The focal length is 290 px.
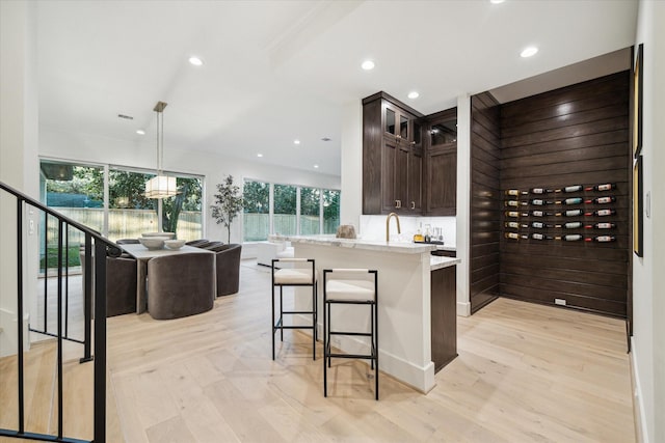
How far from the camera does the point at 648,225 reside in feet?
4.33

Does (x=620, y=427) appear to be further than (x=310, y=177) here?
No

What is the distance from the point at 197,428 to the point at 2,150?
2.56m

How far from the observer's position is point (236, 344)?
273 centimetres

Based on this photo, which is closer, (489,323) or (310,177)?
(489,323)

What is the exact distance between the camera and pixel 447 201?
4.14 meters

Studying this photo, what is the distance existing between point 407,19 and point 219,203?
6572 millimetres

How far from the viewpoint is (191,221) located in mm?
7480

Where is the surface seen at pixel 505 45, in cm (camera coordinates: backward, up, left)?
(-262, 159, -156)

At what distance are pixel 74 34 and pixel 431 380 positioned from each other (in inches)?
173

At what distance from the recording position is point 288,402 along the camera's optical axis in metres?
1.87

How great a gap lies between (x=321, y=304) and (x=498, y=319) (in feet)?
7.23

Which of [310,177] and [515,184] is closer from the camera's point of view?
[515,184]

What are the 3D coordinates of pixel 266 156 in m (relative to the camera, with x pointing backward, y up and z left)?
(-7.87, 1.78, 1.79)

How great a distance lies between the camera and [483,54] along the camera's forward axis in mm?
2775

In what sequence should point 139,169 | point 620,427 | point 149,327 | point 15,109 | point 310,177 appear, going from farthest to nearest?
point 310,177 → point 139,169 → point 149,327 → point 15,109 → point 620,427

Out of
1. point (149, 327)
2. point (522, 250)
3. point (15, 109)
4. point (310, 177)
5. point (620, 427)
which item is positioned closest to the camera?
point (620, 427)

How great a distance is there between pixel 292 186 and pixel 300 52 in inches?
271

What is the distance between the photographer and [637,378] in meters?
1.89

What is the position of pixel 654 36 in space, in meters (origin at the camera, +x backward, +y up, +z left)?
(-1.19, 0.76, -1.32)

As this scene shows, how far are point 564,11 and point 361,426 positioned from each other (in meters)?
3.26

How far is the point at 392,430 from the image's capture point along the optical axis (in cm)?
163

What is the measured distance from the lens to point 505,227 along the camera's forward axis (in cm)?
433
